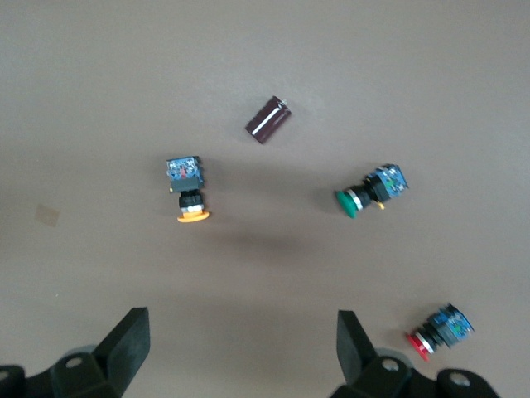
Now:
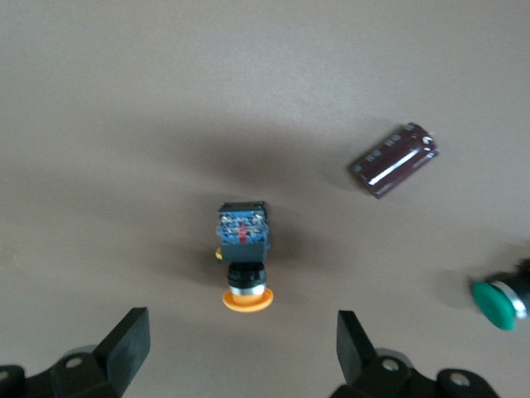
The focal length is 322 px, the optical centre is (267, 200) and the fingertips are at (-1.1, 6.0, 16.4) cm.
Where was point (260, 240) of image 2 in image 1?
[194, 175]
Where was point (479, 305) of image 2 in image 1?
[342, 207]
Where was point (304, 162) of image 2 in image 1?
[217, 128]
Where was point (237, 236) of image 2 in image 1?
[179, 174]
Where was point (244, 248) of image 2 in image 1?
[185, 181]
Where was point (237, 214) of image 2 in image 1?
[178, 161]
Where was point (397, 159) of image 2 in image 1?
[265, 117]
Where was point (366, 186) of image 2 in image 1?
[255, 137]
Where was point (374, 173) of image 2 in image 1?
[254, 127]
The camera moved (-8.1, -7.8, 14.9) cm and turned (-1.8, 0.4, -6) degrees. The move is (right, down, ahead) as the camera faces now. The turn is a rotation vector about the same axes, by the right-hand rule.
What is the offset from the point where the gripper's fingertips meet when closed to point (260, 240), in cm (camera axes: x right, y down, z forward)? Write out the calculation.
In image 1: (194, 175)
Lens distortion: small
Without the rotation = (194, 175) rotated by (1.8, -0.4, 6) degrees = (195, 157)
Disparity in y = 157 - 240 = -83 px
Pixels from centre = 157 - 200 = -43 px
Depth = (focal length × move down - pixels from centre × move ahead) / disparity = (322 × (-7.8) - (-43) × 14.9) / (-83) = (-2511.6 - (-640.7)) / (-83) = -1870.9 / (-83) = 22.5 cm
Right of the camera = (x - centre x) × depth / focal length = (260 - 267) × 22.5 / 322 = -0.5 cm
Down from the camera = (y - centre y) × depth / focal length = (240 - 200) × 22.5 / 322 = 2.8 cm
From the fingertips = (right, down, depth) - fingertips = (-0.5, 2.8, 22.5) - (-1.1, 6.0, 16.4) = (0.6, -3.2, 6.1) cm
Between the fingers? no
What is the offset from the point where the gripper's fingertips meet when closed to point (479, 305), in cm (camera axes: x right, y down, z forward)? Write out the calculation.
In image 1: (342, 207)
Lens distortion: small
Without the rotation = (342, 207) rotated by (1.8, -0.4, 6) degrees = (339, 205)
Disparity in x = 339 - 479 = -140 px
Pixels from centre = 339 - 267 = 72 px
Depth = (focal length × move right - pixels from centre × move ahead) / disparity = (322 × (-8.1) - 72 × 14.9) / (-140) = (-2608.2 - 1072.8) / (-140) = -3681 / (-140) = 26.3 cm
Right of the camera ≈ 17.6 cm
Down from the camera ≈ 8.7 cm
From the fingertips = (right, down, depth) - fingertips = (17.6, 8.7, 26.3) - (-1.1, 6.0, 16.4) = (18.7, 2.7, 9.9) cm
Between the fingers? no
